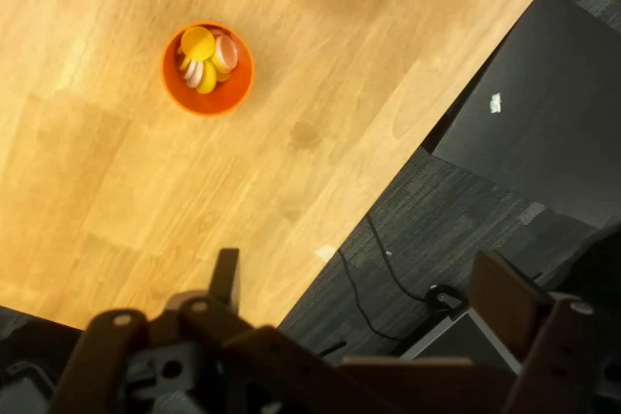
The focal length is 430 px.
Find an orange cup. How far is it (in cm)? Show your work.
Location: (214, 103)
Edges: (185, 109), (230, 29)
Apparent size = √((230 - 185)² + (109 - 29)²) = 92 px
Physical size ≈ 8.4 cm
Depth = focal length · physical size / apparent size = 430 · 8.4 / 92 = 39.3 cm
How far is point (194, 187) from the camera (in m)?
0.504
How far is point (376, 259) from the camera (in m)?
1.533
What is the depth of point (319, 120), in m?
0.486
